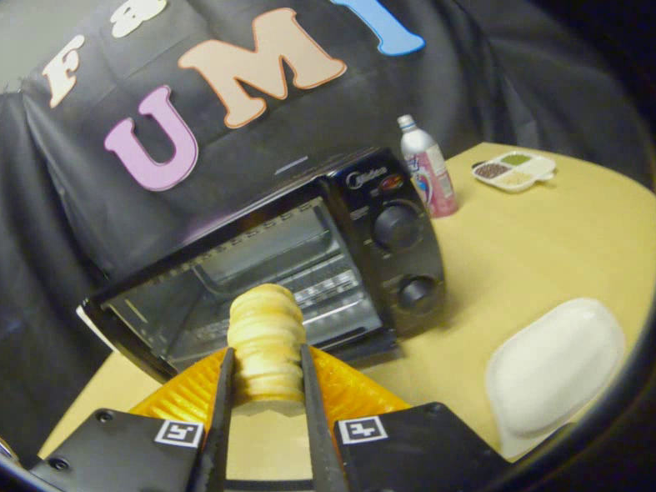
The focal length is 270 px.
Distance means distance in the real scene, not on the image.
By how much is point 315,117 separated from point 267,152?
16.3 centimetres

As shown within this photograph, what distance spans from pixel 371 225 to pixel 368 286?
57 mm

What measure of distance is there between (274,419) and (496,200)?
1.668 feet

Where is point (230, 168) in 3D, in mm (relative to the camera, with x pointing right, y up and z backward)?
(-252, 237, -665)

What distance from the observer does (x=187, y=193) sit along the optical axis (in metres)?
0.693

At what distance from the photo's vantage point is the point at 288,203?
177 millimetres

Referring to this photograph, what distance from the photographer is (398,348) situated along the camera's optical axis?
26.1 cm

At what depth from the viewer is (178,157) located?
25.14 inches

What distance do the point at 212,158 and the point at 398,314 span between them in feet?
2.118

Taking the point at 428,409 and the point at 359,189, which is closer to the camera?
the point at 428,409

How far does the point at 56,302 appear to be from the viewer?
54.5 centimetres

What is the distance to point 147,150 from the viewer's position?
24.43 inches

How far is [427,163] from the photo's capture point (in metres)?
0.403

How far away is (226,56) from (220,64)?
1.27 inches

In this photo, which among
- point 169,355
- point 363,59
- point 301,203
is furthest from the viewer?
point 363,59

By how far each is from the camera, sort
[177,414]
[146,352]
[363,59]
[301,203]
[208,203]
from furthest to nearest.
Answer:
[208,203] → [363,59] → [146,352] → [301,203] → [177,414]

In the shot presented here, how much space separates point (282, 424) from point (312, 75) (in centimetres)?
76.3

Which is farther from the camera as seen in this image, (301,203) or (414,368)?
(414,368)

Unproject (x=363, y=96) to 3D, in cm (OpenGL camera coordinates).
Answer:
(11.2, 42.5, -58.8)

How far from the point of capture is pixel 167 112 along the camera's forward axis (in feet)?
1.868

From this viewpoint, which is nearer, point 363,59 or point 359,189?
point 359,189

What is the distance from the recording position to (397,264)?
21.5 centimetres

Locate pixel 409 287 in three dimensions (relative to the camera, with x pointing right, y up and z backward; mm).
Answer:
(70, -39, -223)
